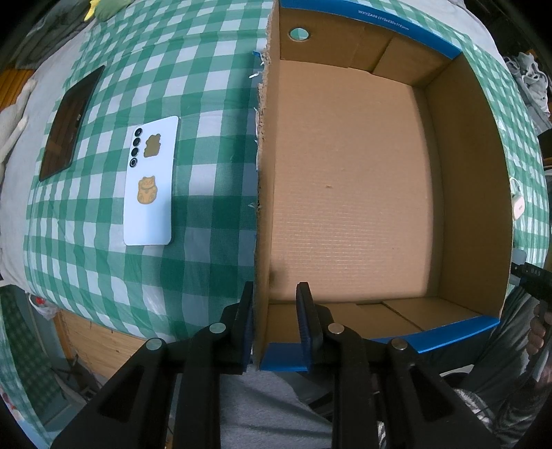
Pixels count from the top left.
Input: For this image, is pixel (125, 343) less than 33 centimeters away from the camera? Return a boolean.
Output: false
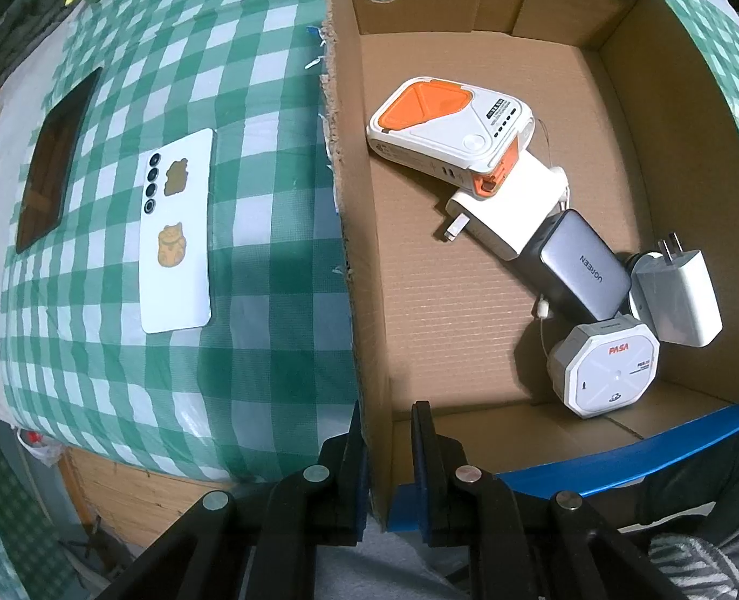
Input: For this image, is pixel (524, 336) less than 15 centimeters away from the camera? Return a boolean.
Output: false
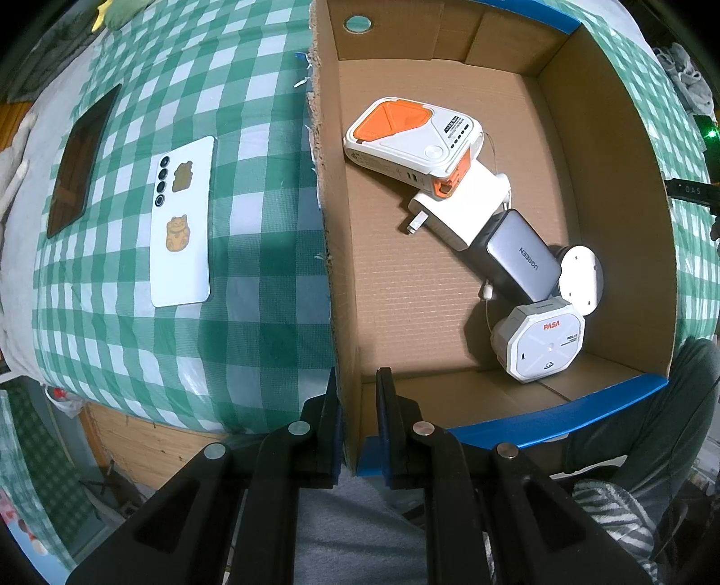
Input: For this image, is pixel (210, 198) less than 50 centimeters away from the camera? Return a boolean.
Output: true
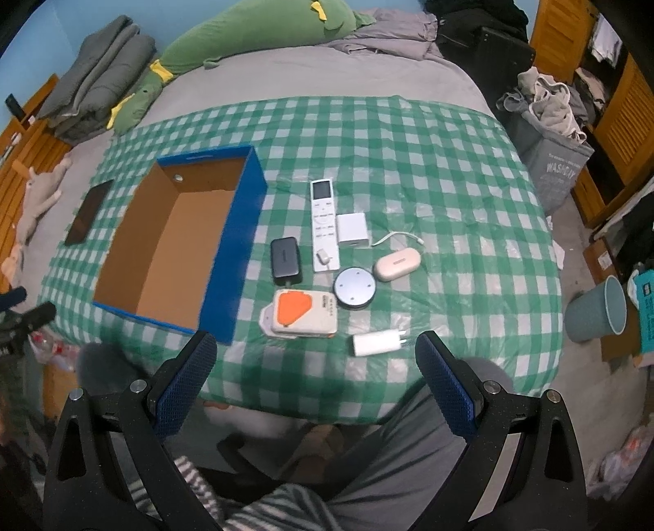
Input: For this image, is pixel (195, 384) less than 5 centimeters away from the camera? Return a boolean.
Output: false
